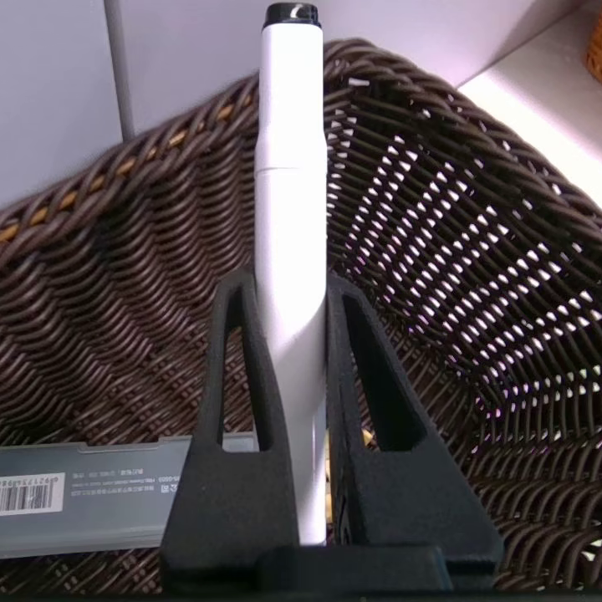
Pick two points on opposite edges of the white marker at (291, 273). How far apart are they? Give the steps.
Actual size ≈ 2.1 cm
Endpoints: (255, 273), (325, 273)
Size in the image = 325 - 255 = 70 px
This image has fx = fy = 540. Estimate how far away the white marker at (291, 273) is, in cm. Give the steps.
Depth = focal length · actual size / size in the image = 540 · 2.1 / 70 = 16.2 cm
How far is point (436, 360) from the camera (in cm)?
25.9
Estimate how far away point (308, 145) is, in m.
0.16
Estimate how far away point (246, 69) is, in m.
0.20
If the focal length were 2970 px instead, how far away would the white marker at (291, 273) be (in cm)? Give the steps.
Depth = focal length · actual size / size in the image = 2970 · 2.1 / 70 = 89.1 cm
